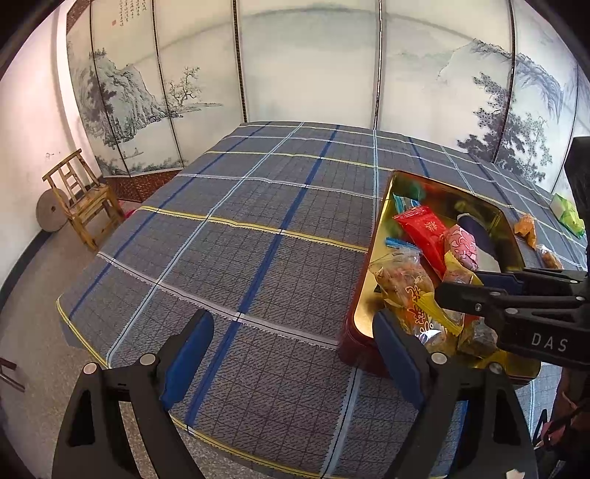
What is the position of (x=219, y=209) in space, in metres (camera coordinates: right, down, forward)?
(-0.101, -0.057, 0.295)

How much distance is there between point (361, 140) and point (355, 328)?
1.609 ft

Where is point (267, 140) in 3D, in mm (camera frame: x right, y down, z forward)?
(-62, -262, 491)

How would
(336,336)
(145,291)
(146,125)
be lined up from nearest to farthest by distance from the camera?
(336,336), (145,291), (146,125)

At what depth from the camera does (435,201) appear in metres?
0.265

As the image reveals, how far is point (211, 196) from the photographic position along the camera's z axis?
320mm

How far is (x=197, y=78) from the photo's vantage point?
706 millimetres

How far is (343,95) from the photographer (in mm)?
631

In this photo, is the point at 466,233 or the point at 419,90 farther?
the point at 419,90

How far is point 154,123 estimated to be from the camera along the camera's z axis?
0.927 meters

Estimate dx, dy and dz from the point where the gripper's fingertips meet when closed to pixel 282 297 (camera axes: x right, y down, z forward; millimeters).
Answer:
(-10, 6, 68)

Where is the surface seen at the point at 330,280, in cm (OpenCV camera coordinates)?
(3.5, 2.8, 21.0)

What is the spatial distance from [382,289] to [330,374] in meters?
0.079

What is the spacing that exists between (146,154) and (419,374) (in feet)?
5.007

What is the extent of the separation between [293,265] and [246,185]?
17.6cm

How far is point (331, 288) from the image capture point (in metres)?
0.204

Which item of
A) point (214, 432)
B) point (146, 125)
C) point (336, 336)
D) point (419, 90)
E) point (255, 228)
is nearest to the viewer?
point (214, 432)

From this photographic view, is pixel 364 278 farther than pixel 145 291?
No

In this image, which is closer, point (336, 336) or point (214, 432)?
point (214, 432)

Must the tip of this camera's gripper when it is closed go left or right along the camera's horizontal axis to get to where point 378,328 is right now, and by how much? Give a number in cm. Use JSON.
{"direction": "right", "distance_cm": 4.3}

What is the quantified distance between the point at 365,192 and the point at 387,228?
0.089 m

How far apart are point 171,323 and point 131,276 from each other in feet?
0.316

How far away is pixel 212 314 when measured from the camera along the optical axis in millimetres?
187

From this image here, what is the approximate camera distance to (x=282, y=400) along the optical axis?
0.136 metres

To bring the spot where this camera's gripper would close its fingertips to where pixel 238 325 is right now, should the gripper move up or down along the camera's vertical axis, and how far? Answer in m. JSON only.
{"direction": "down", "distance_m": 0.028}

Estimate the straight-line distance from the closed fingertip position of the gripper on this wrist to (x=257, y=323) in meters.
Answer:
0.063

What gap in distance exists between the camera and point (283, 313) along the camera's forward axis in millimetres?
188
